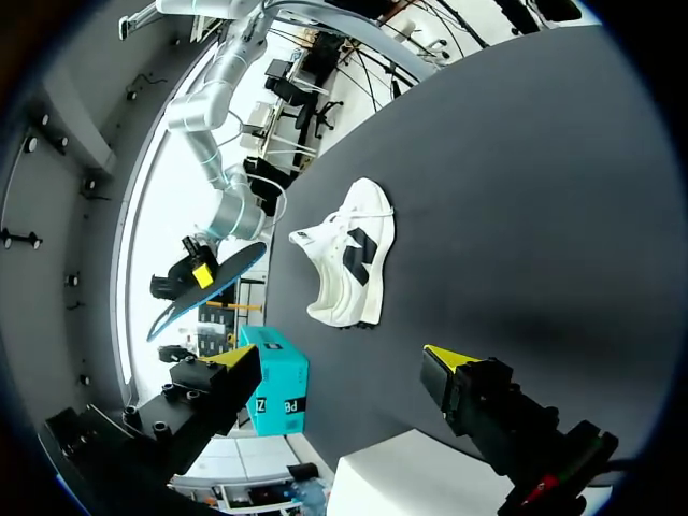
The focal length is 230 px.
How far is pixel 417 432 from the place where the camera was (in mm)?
266

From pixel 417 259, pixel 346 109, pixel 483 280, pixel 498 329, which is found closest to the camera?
pixel 498 329

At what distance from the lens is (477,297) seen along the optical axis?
9.89 inches

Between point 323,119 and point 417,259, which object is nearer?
point 417,259

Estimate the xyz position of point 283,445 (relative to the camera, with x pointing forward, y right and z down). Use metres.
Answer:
(2.526, -0.883, 2.740)

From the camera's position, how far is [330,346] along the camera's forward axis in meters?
0.536

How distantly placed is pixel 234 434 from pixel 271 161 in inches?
173.65

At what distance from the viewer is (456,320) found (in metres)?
0.273

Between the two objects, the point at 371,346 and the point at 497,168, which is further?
the point at 371,346

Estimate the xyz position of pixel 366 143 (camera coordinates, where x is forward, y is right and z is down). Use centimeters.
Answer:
(52.6, 6.2, -31.0)

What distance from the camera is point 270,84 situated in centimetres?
246.4

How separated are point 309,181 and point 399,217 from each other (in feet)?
1.810

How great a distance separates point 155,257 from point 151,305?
2.360ft

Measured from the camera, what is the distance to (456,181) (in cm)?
29.7

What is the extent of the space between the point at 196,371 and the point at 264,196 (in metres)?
2.695

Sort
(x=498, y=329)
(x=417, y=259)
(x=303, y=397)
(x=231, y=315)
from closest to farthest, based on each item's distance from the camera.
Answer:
1. (x=498, y=329)
2. (x=417, y=259)
3. (x=303, y=397)
4. (x=231, y=315)

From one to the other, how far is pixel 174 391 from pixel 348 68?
424.5cm

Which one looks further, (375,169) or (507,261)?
(375,169)

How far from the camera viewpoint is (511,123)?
0.684 ft

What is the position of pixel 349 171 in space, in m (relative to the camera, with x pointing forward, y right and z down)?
(0.576, 0.022, -0.248)

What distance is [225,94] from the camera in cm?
42.4

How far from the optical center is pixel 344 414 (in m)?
0.441

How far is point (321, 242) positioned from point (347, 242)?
1.82 inches
